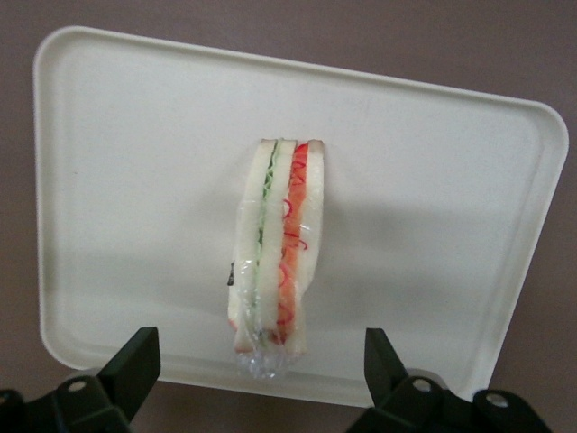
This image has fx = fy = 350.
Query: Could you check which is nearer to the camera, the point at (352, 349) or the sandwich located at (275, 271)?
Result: The sandwich located at (275, 271).
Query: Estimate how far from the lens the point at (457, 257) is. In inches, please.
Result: 10.9 inches.
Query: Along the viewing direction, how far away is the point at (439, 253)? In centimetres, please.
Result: 27.6 centimetres.
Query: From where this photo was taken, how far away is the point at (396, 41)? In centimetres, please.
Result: 24.1 centimetres.
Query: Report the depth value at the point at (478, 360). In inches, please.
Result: 11.8 inches.
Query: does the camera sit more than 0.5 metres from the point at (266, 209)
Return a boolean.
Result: False
